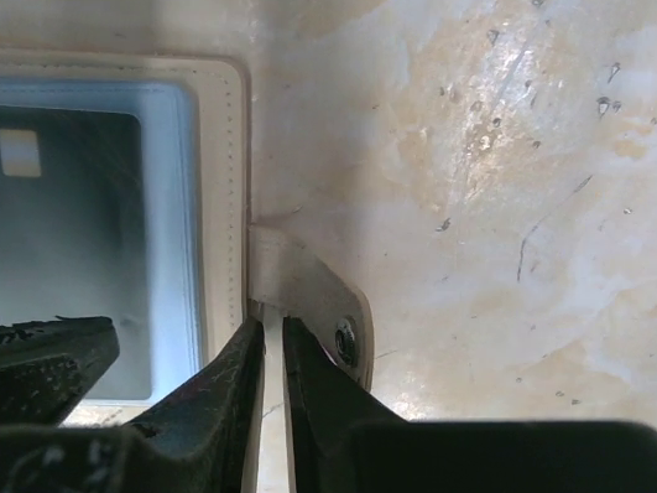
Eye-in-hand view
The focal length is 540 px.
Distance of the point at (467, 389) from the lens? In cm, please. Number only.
15.8
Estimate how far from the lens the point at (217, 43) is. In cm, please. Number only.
11.8
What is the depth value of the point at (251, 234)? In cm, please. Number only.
13.7
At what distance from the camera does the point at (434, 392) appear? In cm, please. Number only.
15.9
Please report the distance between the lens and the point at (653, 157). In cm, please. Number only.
12.5
